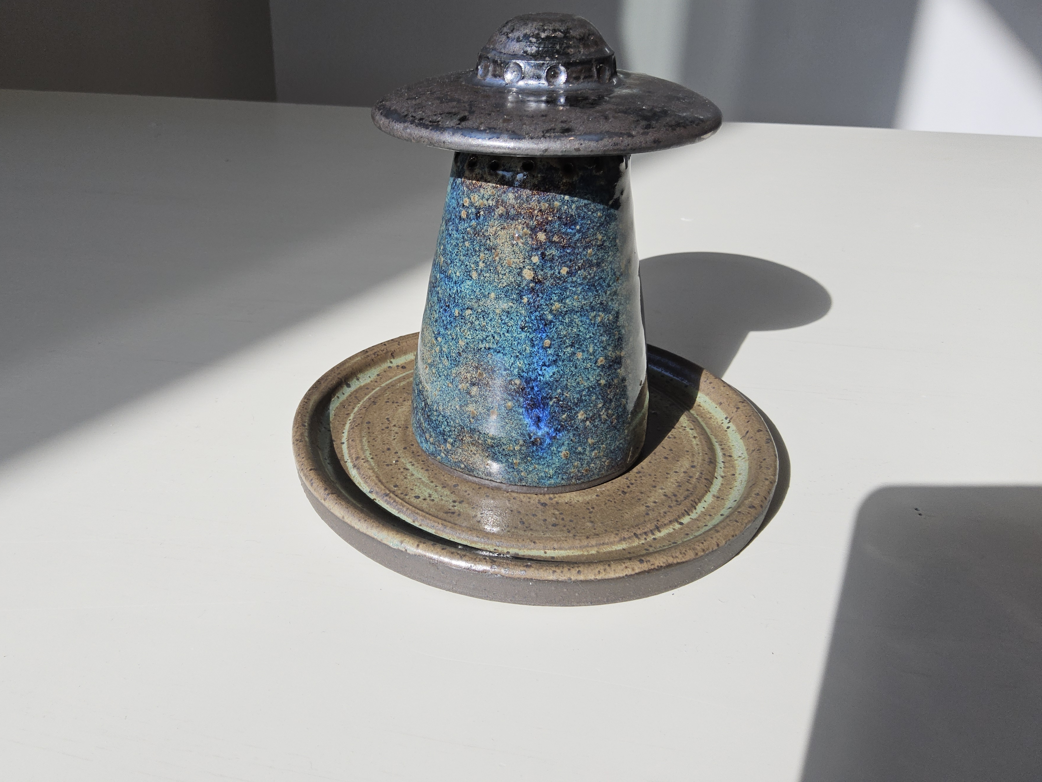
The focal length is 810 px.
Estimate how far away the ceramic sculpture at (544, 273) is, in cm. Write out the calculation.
Edges: (537, 12), (533, 604)
Physical size: about 16.9 cm
Size in the image = sqrt((537 - 533)^2 + (604 - 12)^2) = 592 px
Depth = focal length * physical size / size in the image = 810 * 16.9 / 592 = 23.1 cm
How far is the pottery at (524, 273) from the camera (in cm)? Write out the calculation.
Edges: (539, 12), (539, 605)
Physical size: about 17.0 cm
Size in the image = 605 - 12 = 593 px
Depth = focal length * physical size / size in the image = 810 * 17.0 / 593 = 23.2 cm
